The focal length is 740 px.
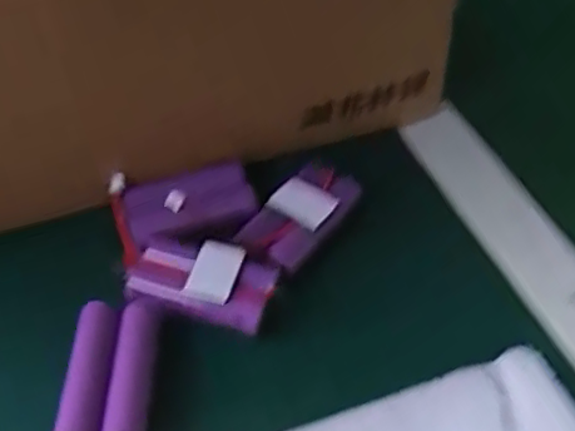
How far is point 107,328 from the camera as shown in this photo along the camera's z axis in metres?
0.325

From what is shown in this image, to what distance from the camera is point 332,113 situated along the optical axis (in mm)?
408

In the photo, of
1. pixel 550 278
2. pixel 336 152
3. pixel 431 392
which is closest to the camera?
pixel 431 392

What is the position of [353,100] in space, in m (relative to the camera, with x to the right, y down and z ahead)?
(0.037, -0.063, 0.411)

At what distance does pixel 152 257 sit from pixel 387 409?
0.431 feet

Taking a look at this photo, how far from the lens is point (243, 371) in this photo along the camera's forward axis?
13.17 inches

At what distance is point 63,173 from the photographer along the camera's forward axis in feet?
1.504

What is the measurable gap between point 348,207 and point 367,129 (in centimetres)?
6.9

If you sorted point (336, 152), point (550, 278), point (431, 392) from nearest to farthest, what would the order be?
point (431, 392) → point (550, 278) → point (336, 152)

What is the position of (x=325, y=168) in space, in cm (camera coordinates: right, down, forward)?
(2.0, -2.5, 40.2)

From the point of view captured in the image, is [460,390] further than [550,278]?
No

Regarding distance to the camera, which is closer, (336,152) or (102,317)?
(102,317)

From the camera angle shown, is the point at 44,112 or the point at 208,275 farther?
the point at 44,112

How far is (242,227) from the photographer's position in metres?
0.376

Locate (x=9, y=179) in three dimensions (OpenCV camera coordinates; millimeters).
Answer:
(-163, -21, 436)

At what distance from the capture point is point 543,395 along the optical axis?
1.049ft

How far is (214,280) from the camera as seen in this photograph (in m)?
0.339

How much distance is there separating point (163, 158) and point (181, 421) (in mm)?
225

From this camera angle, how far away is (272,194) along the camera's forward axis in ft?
1.248

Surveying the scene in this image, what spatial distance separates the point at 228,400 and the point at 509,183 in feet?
0.710

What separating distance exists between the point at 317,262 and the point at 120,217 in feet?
0.340

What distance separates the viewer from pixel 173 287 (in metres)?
0.345
